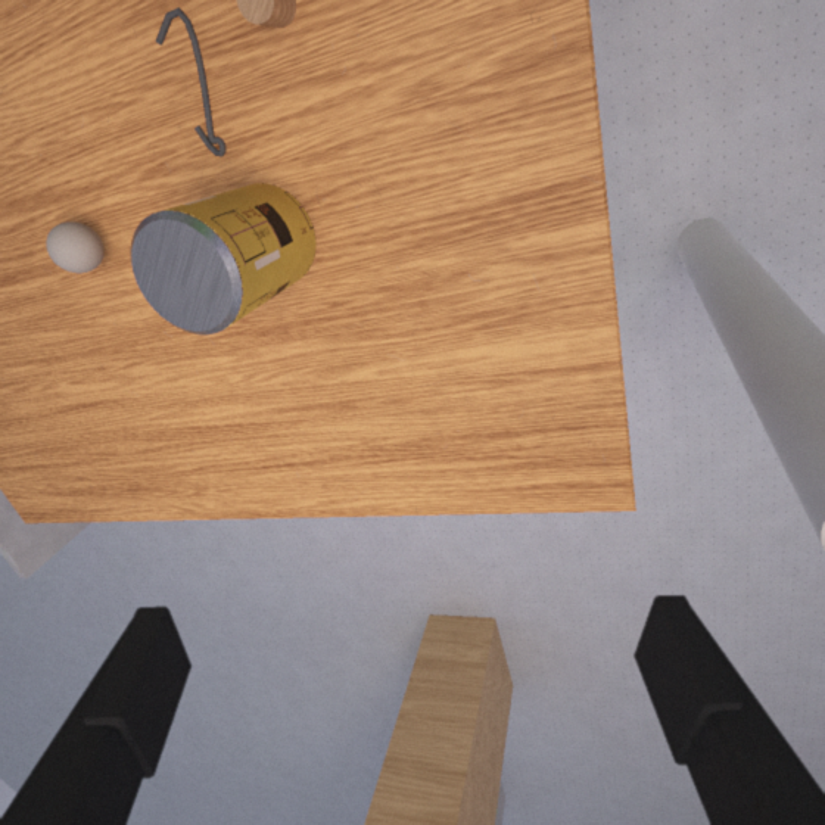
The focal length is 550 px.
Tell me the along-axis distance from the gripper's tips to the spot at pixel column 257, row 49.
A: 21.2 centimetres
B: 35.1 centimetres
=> B
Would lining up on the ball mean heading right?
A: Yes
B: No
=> B
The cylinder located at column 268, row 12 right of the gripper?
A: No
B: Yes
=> A
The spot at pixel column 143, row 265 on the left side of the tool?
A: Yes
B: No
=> A
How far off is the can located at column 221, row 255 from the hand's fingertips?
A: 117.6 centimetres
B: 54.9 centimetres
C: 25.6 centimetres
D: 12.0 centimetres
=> C
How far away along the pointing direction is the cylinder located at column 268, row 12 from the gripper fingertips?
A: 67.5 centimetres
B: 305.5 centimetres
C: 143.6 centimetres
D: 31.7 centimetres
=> D
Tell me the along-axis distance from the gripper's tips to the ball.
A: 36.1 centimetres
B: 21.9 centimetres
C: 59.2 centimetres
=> A
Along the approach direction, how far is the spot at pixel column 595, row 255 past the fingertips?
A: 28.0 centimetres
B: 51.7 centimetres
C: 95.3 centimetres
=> A
